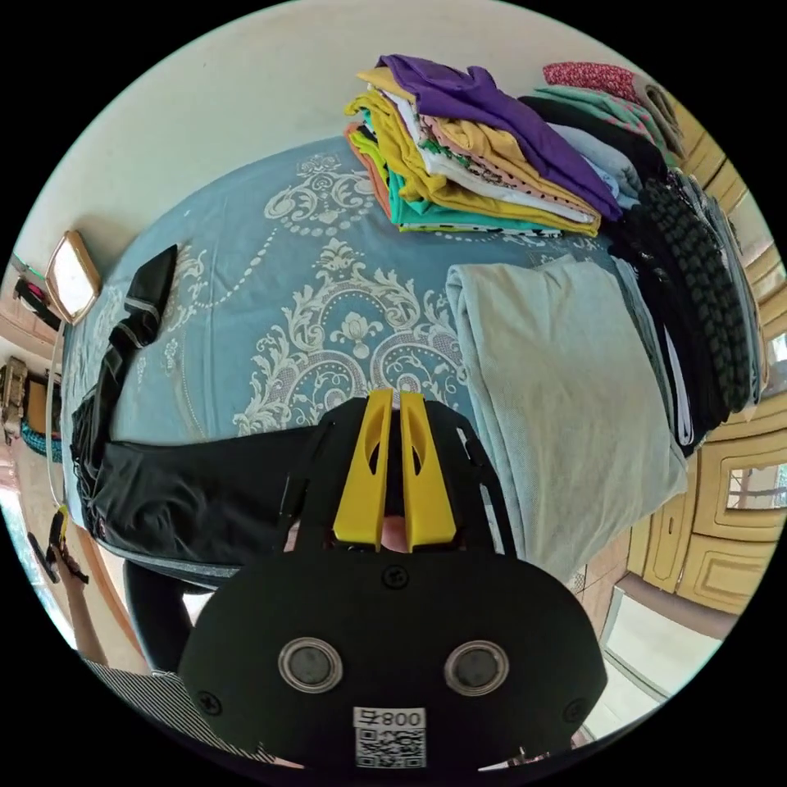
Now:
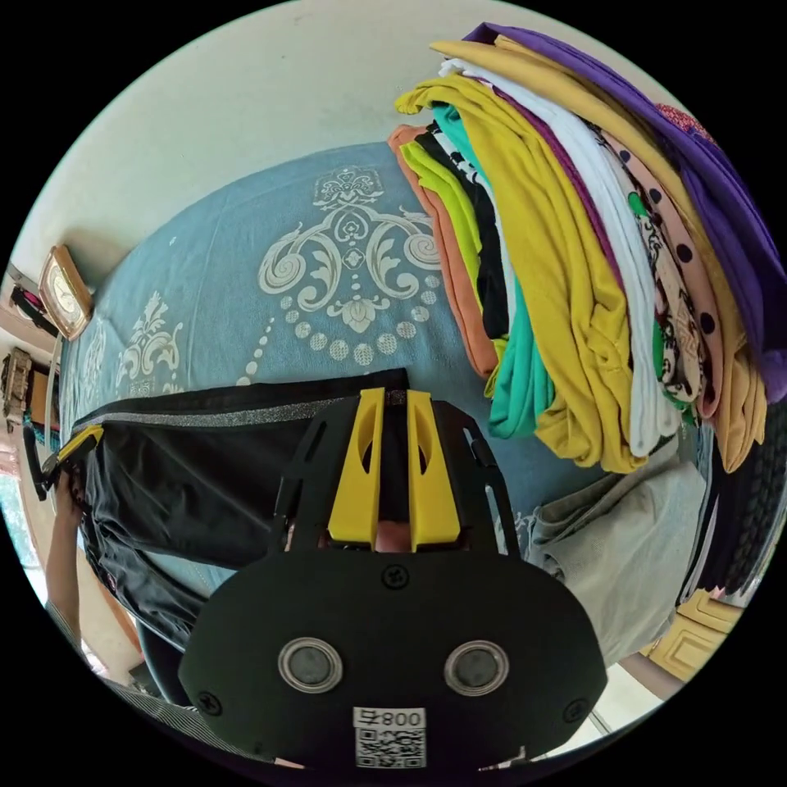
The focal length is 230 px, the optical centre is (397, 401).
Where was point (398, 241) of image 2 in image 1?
[352, 186]
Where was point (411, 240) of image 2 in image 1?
[359, 185]
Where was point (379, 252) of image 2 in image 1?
[340, 192]
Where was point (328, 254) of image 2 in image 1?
[310, 197]
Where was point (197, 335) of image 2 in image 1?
[221, 251]
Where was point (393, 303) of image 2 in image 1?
[349, 211]
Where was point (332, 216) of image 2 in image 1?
[311, 180]
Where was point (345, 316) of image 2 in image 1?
[322, 220]
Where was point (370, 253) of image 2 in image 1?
[335, 193]
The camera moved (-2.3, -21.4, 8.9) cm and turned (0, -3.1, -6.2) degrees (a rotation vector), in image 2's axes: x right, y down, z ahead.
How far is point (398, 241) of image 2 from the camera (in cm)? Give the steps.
Same point in image 1: (352, 186)
Lens distortion: too large to triangulate
Depth ≈ 20.9 cm
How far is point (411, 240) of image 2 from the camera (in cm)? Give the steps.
Same point in image 1: (359, 185)
Lens distortion: too large to triangulate
Depth ≈ 20.9 cm
